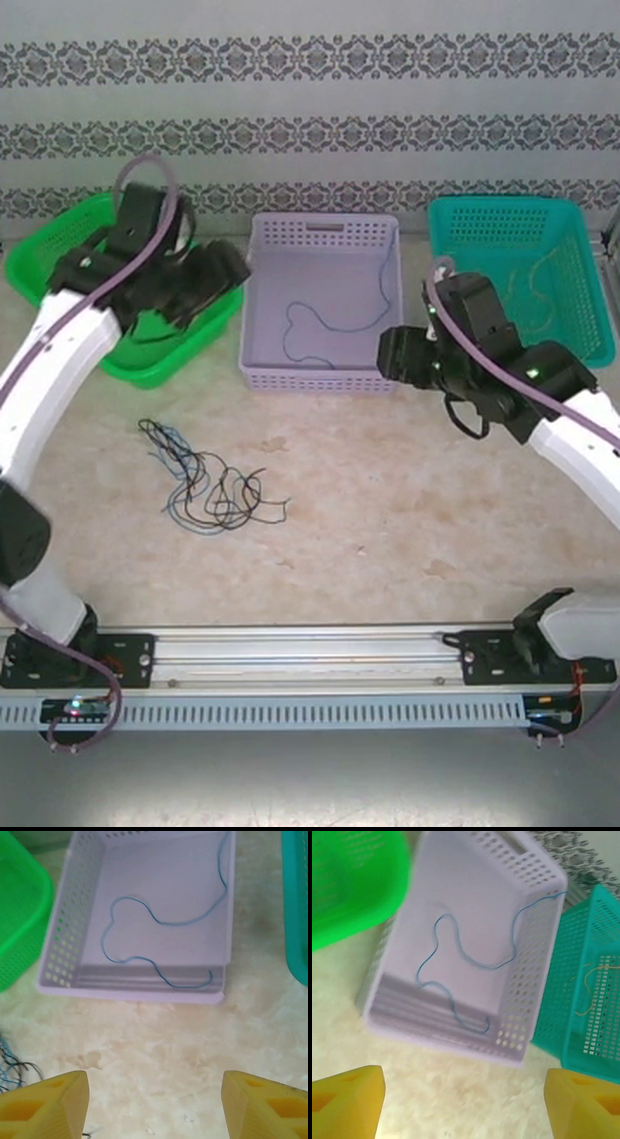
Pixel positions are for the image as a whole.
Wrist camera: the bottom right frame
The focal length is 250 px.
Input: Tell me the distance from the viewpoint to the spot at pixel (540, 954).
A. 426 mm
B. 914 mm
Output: A
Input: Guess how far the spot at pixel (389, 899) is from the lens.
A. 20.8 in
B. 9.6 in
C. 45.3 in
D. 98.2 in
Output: B
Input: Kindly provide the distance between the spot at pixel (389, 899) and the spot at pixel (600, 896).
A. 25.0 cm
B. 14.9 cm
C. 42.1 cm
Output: C
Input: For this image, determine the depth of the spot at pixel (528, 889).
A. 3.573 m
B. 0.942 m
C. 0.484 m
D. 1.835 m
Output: C
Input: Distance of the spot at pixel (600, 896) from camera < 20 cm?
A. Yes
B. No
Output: B
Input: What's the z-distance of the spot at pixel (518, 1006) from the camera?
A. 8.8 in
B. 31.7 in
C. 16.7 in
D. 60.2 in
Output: C
